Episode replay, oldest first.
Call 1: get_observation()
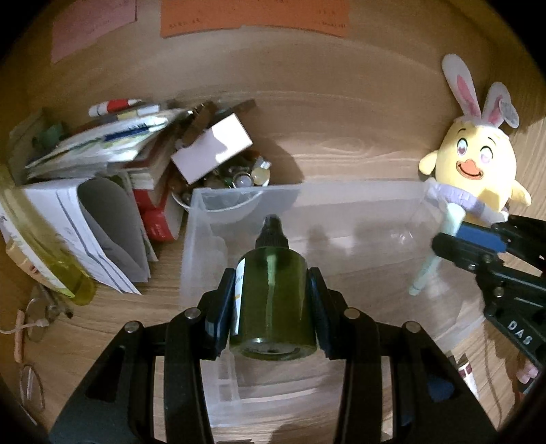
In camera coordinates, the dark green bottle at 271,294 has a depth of 0.085 m.
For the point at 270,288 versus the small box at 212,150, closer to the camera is the point at 270,288.
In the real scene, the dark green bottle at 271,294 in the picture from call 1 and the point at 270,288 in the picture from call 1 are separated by 0.003 m, point to point.
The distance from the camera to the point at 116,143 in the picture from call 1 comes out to 0.111 m.
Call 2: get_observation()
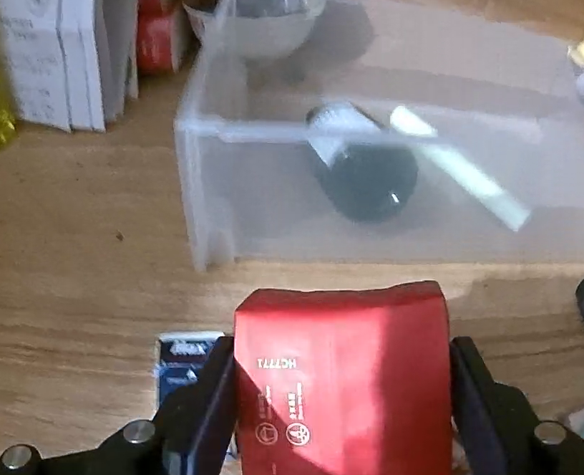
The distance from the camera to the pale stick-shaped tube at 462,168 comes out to 0.156 m.
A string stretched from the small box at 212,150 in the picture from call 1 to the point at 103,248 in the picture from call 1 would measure 0.124 m.
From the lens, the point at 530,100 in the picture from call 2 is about 0.299 m away.
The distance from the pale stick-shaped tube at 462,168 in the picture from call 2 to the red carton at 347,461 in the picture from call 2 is 0.116 m.
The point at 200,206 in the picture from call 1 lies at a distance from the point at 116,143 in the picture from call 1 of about 0.084 m.
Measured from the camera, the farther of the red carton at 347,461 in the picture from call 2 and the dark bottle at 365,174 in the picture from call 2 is the dark bottle.
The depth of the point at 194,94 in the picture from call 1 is 0.196 m.
